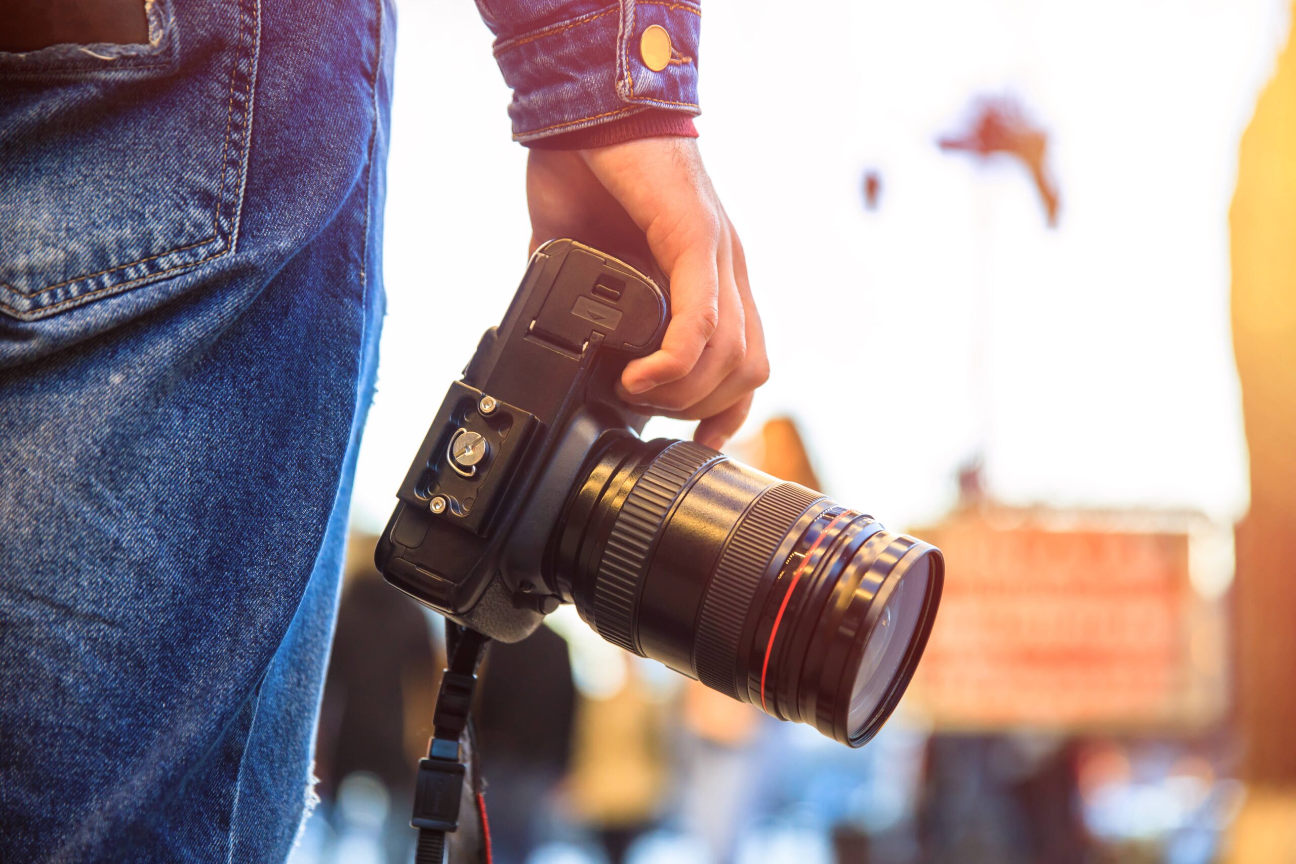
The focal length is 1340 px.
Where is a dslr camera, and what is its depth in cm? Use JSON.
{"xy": [648, 520], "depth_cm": 50.4}
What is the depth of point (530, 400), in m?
0.503
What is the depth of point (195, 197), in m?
0.393
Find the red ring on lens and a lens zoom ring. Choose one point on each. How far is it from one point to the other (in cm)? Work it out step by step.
Red ring on lens: pixel (790, 596), depth ≈ 48.7 cm
Lens zoom ring: pixel (743, 582), depth ≈ 48.9 cm
Gap across the image ≈ 1.8 cm
Depth gap = 48.9 - 48.7 = 0.2 cm
Distance = √(gap across the image² + depth gap²) = √(1.8² + 0.2²) = 1.8 cm
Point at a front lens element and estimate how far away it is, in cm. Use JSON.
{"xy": [888, 643], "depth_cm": 51.1}
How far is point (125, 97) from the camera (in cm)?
39.1
